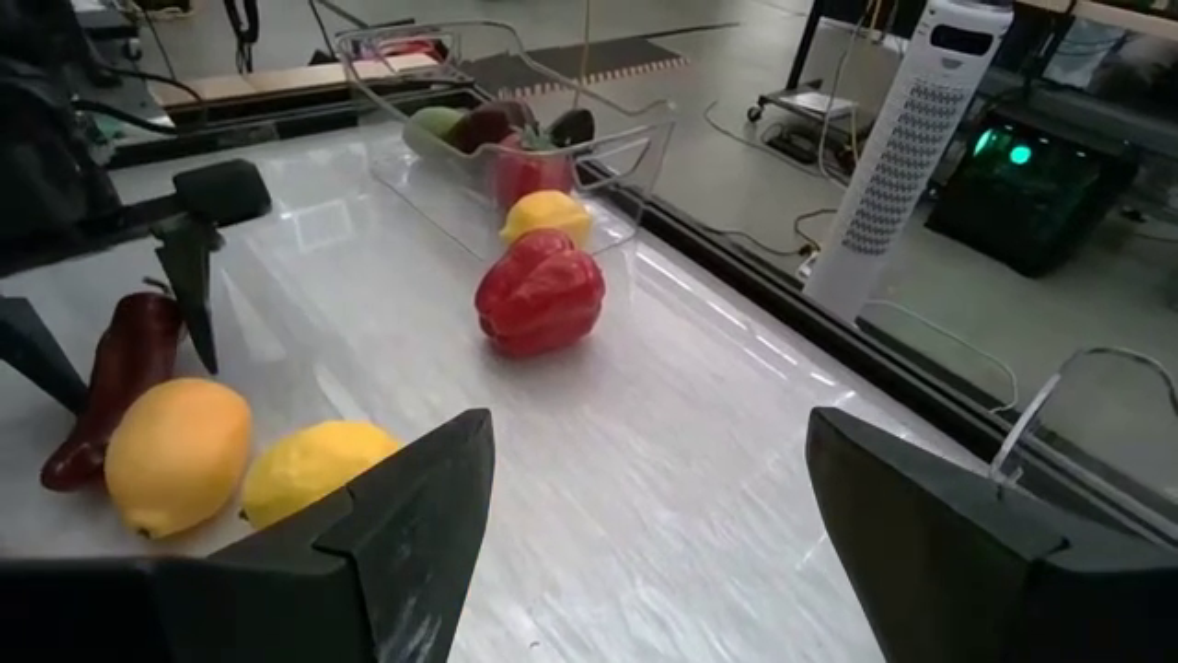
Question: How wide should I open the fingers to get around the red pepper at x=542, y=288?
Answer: That'd be about 8.0 centimetres.

